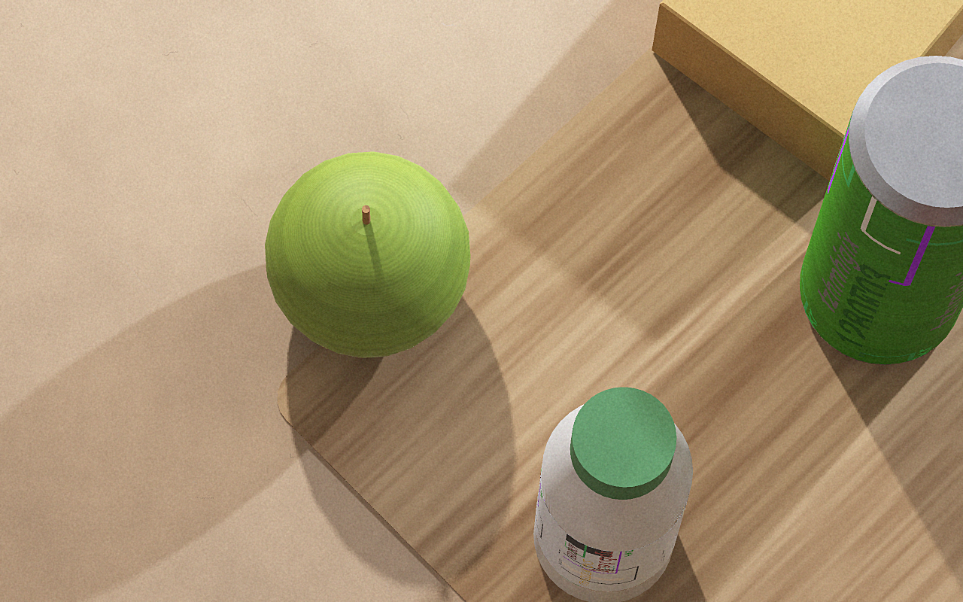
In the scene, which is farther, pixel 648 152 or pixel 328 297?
pixel 648 152

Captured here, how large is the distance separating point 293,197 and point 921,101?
20.3cm

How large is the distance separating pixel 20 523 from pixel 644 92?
0.821 feet

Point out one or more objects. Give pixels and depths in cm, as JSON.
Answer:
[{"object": "bottle", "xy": [612, 496], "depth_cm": 92.2}]

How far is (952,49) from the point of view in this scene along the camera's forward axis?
1076 mm

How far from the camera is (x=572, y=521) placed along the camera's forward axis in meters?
0.940

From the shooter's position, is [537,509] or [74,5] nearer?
[537,509]

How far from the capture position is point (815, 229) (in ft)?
3.284

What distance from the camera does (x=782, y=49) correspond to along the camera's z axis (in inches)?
40.64

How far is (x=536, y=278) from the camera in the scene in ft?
3.430

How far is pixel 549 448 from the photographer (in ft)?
3.104

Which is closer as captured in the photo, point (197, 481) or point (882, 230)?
point (882, 230)

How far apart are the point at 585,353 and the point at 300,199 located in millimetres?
110

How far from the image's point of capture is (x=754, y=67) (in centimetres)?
103.0

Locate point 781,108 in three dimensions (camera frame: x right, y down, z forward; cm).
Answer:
(9.7, -6.2, 103.8)

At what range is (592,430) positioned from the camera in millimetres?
917

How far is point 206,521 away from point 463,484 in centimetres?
8.3

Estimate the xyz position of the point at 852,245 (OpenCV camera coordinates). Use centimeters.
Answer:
(11.1, -1.7, 95.8)
